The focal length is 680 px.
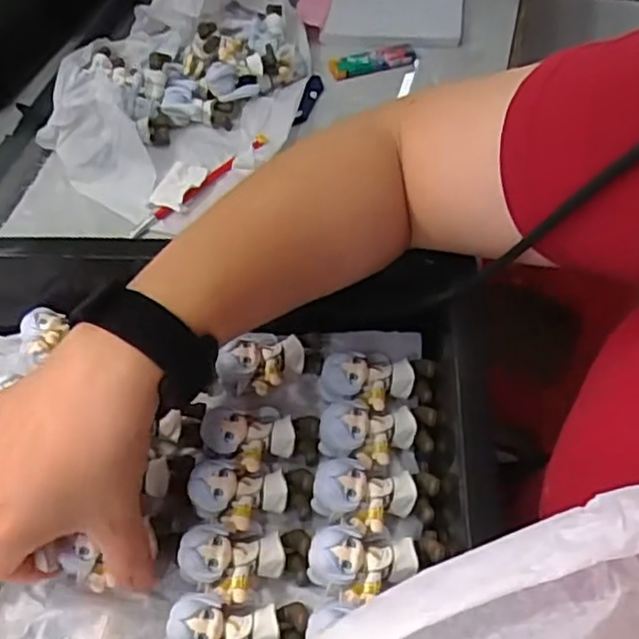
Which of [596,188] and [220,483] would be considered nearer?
[596,188]

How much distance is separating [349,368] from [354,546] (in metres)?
0.10

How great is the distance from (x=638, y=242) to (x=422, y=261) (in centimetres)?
12.3

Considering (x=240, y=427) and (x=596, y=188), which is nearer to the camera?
(x=596, y=188)

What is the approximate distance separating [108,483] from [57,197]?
0.33 metres

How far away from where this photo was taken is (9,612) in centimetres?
31.6

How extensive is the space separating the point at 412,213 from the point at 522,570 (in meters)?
0.20

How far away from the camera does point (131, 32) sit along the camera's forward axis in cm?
61.2

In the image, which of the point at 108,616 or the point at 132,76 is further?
the point at 132,76

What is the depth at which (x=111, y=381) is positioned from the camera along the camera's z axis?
0.854ft

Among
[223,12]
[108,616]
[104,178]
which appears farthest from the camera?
[223,12]

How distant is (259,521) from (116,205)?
0.29 m

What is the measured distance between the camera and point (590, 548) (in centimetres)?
18.8

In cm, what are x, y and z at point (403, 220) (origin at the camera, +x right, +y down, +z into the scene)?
(4.1, -4.9, 34.7)

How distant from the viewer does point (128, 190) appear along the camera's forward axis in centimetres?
53.3

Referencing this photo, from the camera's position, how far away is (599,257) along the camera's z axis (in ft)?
0.95

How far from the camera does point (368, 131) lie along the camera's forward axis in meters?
0.34

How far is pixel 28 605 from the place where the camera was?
317 mm

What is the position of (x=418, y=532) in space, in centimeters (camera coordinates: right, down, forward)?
(5.1, 11.0, 34.8)

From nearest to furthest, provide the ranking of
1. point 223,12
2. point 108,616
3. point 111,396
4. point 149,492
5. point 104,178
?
point 111,396 → point 108,616 → point 149,492 → point 104,178 → point 223,12

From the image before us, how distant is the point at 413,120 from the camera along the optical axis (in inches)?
13.47

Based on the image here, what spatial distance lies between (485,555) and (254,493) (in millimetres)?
158

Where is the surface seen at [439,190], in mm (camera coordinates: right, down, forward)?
(56, -61, 332)
